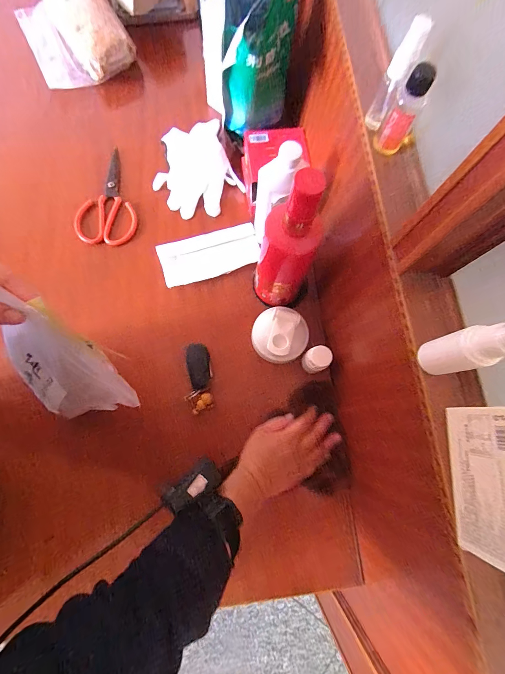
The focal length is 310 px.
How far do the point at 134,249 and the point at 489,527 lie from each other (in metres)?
0.565

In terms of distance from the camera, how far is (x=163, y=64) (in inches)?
27.83

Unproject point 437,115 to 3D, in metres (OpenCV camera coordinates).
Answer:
(0.177, -0.212, 0.293)

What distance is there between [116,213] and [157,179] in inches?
3.74

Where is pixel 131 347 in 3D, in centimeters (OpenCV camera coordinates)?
(-19.6, 1.6, 49.7)

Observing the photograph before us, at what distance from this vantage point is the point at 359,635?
0.445 metres

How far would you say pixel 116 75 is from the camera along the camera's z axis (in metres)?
0.619

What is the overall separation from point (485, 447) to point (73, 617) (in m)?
0.440

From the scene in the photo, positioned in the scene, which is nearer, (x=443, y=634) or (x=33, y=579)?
(x=443, y=634)

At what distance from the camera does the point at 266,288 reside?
18.64 inches

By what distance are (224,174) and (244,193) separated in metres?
0.046

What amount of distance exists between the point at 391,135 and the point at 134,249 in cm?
41.4

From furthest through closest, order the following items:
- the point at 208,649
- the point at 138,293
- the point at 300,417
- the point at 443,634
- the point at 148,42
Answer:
1. the point at 208,649
2. the point at 148,42
3. the point at 138,293
4. the point at 300,417
5. the point at 443,634

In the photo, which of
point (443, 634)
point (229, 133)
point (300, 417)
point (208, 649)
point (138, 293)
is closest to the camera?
point (443, 634)

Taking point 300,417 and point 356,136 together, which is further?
point 300,417

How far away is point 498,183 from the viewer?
0.600ft

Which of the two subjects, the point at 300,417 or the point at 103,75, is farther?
the point at 103,75

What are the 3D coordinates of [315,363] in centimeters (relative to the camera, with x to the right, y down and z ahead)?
(9.2, 3.8, 44.9)

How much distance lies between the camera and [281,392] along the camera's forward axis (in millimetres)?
492

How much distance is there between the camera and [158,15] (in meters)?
0.659

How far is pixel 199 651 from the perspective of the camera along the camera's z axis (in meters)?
1.032

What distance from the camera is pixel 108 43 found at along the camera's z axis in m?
0.571

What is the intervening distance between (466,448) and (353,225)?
30.9 centimetres
